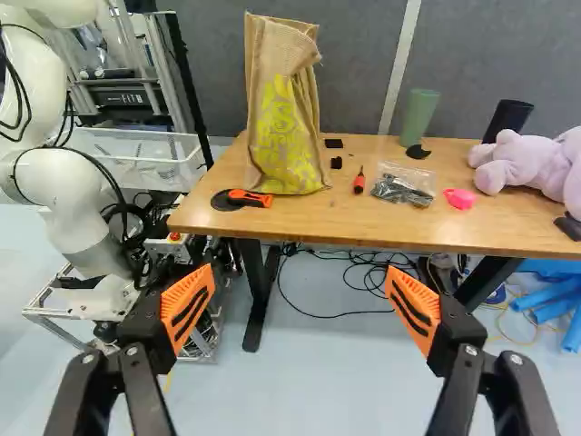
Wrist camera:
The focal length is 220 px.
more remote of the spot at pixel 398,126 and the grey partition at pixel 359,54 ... spot at pixel 398,126
